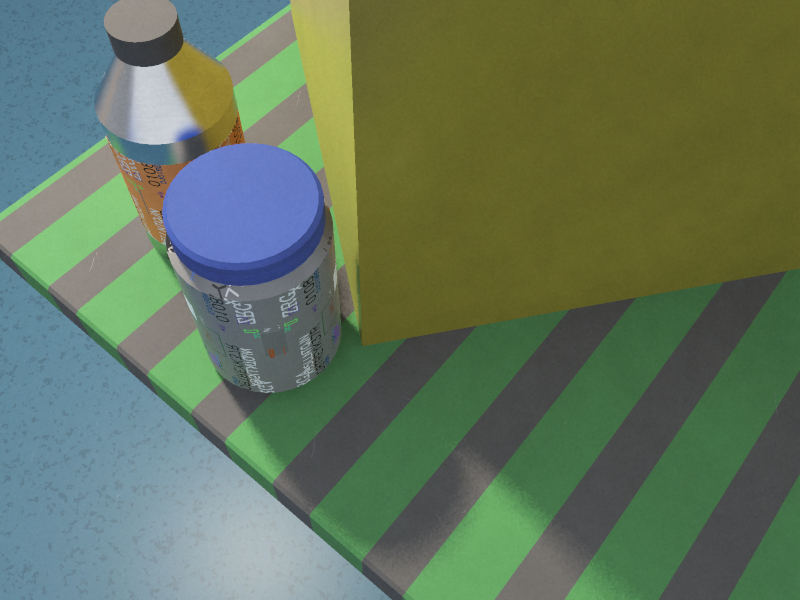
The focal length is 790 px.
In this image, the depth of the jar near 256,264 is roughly 30 centimeters.
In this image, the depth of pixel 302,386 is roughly 40 centimeters.
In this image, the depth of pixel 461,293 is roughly 39 centimeters.
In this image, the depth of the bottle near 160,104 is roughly 34 centimeters.
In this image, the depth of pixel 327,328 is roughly 37 centimeters.
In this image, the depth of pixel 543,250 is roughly 37 centimeters.
